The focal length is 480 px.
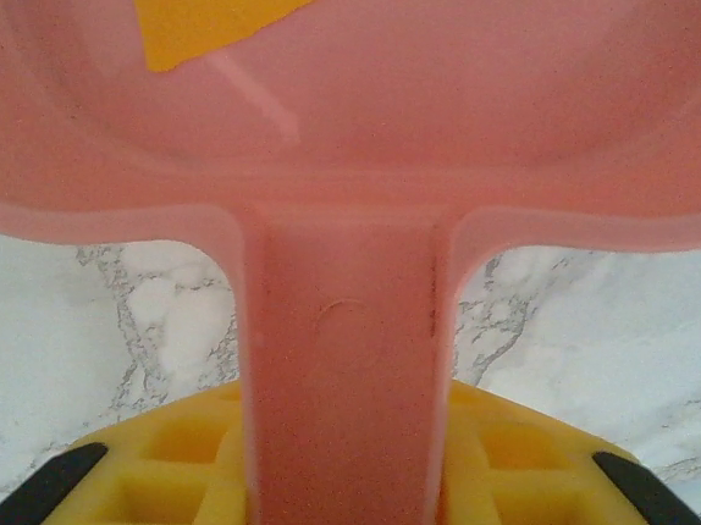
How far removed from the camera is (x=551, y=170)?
90 mm

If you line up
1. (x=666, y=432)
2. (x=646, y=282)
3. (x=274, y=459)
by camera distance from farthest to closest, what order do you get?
(x=666, y=432) → (x=646, y=282) → (x=274, y=459)

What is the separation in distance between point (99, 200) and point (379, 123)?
0.051 meters

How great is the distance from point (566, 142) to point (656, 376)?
77 millimetres

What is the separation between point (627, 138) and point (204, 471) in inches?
3.51

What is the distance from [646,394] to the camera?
13.1cm

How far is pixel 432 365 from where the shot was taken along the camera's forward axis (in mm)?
59

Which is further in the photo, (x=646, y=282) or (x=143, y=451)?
(x=646, y=282)

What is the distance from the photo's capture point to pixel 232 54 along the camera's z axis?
8.9 centimetres

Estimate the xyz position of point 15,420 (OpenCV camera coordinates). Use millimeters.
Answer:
(-110, 52, 156)

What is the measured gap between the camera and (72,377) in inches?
5.69

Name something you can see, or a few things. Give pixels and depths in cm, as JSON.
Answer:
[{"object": "pink dustpan", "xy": [347, 142], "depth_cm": 9.2}]

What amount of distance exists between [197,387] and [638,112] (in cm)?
13.0

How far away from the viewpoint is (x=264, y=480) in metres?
0.061

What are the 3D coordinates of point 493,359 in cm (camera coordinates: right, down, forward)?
(3.9, 2.6, 12.9)

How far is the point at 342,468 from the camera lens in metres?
0.062

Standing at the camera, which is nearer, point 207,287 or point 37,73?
point 37,73

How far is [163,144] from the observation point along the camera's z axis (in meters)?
0.092
